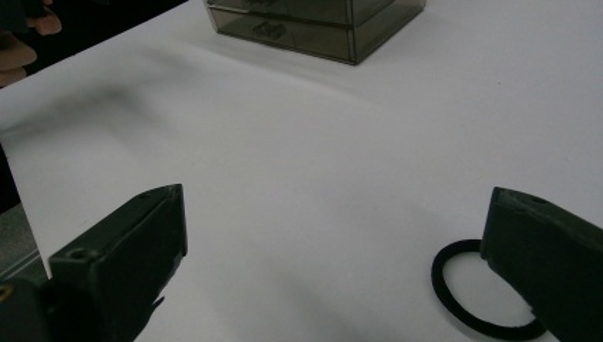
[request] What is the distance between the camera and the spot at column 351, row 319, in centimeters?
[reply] 14.4 centimeters
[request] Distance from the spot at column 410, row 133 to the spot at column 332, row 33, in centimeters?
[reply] 13.1 centimeters
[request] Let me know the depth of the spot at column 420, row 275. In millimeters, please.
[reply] 150 millimeters
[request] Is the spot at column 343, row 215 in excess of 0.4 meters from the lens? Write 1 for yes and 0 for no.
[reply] 0
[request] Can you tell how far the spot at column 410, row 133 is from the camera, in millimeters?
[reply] 216 millimeters
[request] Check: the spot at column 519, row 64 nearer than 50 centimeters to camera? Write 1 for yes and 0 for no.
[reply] 1
